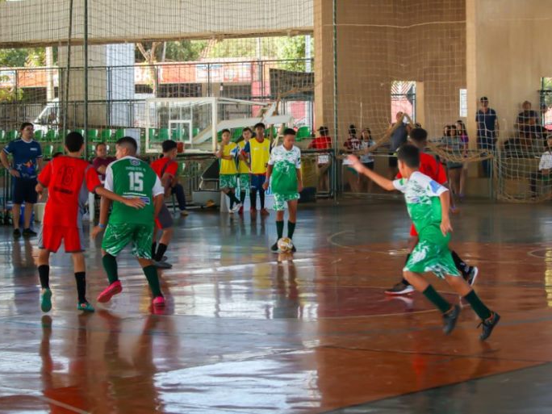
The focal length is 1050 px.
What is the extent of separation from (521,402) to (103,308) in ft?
17.1

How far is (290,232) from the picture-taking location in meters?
15.9

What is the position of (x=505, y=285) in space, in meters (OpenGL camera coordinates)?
(2.59, -0.88, -11.82)

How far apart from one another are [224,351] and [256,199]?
53.1 feet

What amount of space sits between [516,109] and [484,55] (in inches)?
81.1

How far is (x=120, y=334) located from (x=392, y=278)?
4482 millimetres

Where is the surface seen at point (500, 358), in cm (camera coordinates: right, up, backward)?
(165, -112, -772)

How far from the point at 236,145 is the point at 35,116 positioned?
56.8ft

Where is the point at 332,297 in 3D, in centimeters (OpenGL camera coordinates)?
(59, -95, -1103)

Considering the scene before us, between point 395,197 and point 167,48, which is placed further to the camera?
point 167,48

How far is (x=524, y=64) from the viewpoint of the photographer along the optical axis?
31052 mm

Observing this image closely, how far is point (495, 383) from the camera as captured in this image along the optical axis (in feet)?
22.6

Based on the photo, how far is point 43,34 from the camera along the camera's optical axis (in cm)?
3557

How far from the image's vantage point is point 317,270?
13348 millimetres

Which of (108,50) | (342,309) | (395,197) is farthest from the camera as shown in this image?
(108,50)

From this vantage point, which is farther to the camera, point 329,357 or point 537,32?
point 537,32

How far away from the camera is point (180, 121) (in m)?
30.4

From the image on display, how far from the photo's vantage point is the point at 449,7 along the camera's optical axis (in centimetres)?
3432

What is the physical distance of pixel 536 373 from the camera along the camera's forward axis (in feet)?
23.6

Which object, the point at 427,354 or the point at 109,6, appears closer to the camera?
the point at 427,354

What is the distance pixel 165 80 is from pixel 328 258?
3345 cm

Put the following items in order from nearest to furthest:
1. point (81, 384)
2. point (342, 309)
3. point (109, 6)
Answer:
point (81, 384)
point (342, 309)
point (109, 6)

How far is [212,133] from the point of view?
28801 mm
